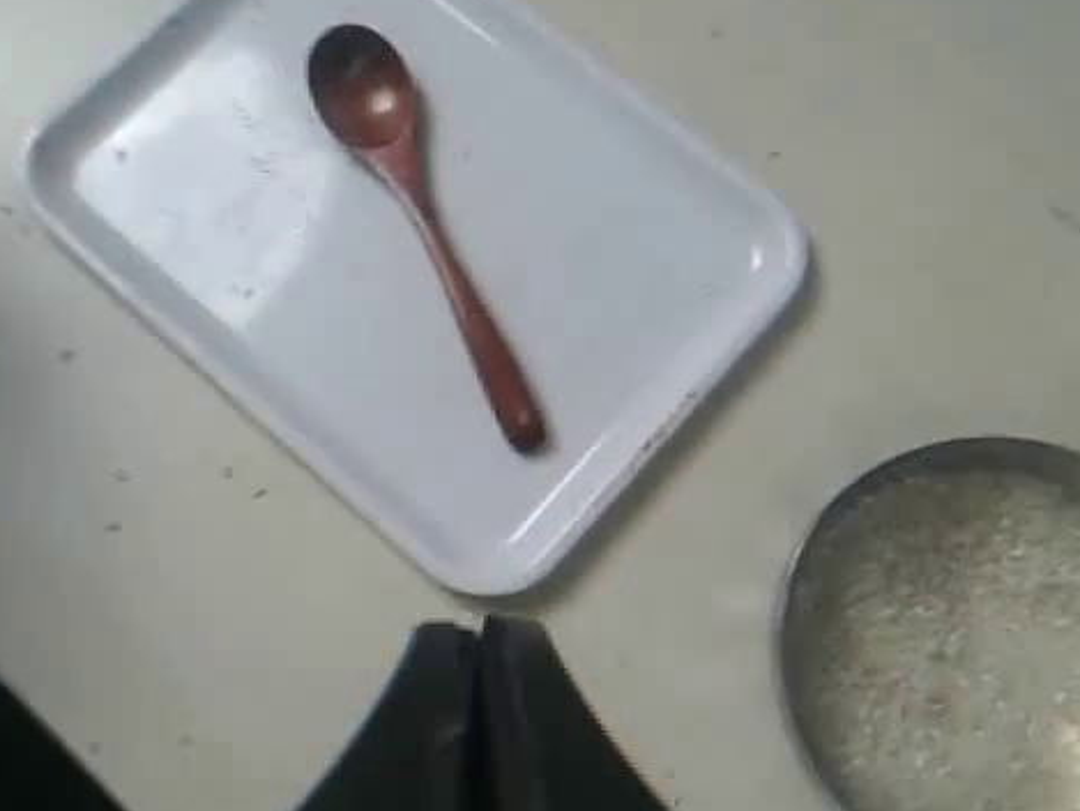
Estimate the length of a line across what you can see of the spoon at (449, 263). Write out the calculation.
Physical span ≈ 18.6 cm
Edge pixels: (332, 28), (540, 445)
Span in the image = √((540 - 332)² + (445 - 28)²) = 466 px
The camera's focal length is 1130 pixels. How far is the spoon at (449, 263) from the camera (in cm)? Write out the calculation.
Depth = focal length · physical span / span in the image = 1130 · 18.6 / 466 = 45.1 cm
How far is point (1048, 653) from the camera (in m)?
0.358
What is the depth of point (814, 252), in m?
0.436
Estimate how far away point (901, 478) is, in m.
0.358
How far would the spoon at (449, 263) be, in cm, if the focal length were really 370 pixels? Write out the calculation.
Depth = focal length · physical span / span in the image = 370 · 18.6 / 466 = 14.8 cm
